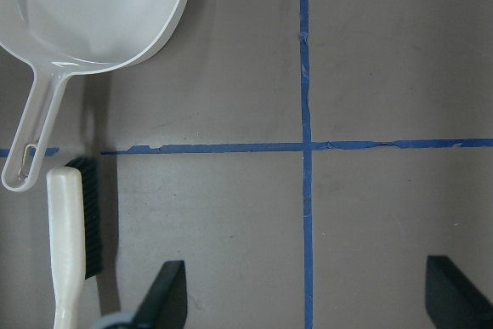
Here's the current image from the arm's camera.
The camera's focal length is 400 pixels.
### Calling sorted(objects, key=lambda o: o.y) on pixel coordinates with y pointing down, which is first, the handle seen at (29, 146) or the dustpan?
the dustpan

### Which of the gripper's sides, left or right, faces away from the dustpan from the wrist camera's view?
right

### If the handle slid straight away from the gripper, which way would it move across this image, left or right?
left

